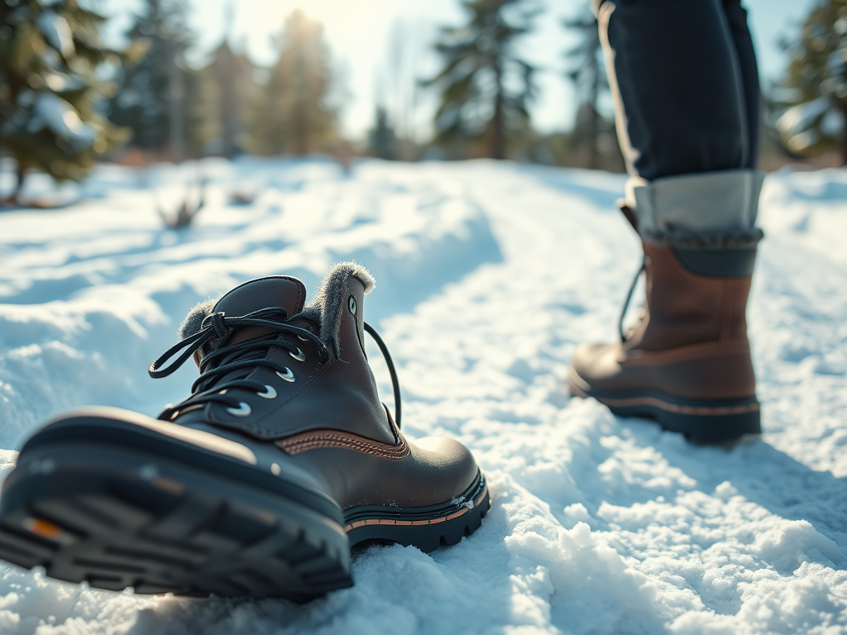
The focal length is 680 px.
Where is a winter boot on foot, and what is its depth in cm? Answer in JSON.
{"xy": [685, 312], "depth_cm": 72.8}
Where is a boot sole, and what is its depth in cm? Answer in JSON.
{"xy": [679, 411], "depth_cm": 71.6}
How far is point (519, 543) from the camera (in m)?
0.486
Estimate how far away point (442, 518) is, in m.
0.494
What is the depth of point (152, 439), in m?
0.328
